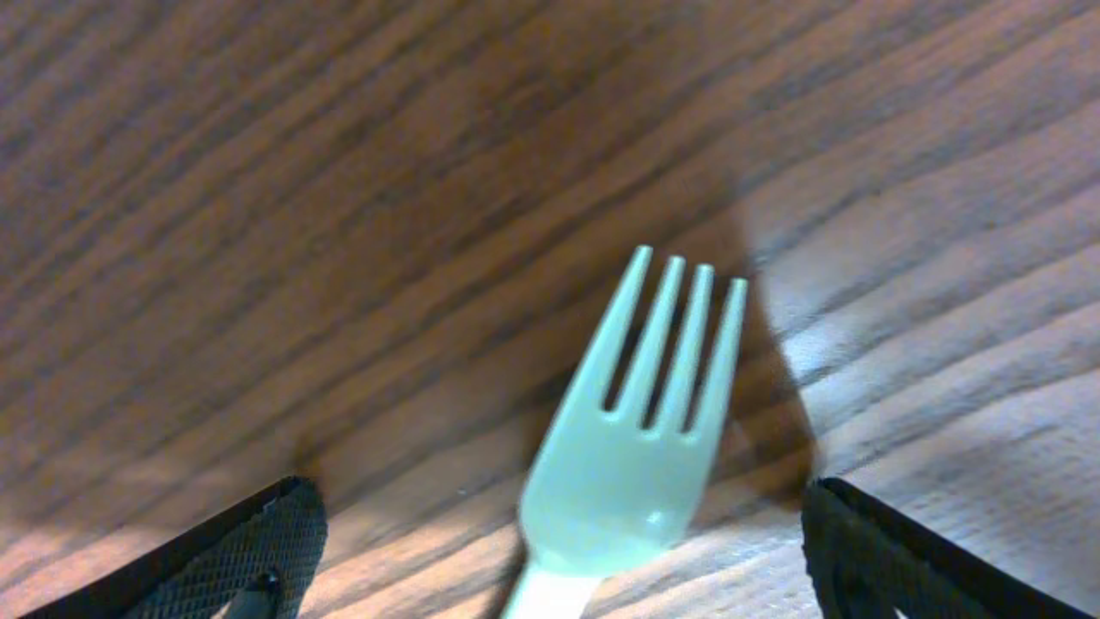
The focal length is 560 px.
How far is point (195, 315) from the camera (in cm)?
8.8
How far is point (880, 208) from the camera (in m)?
0.084
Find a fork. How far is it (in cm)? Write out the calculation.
Pixel: (616, 482)
Opposite edges: (553, 420), (705, 480)
Apparent size = √((705 − 553)² + (480 − 420)²) = 163 px
Real size ≈ 2.7 cm
Distance = focal length × real size ÷ apparent size = 560 × 2.7 ÷ 163 = 9.3 cm
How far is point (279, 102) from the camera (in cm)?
7.8
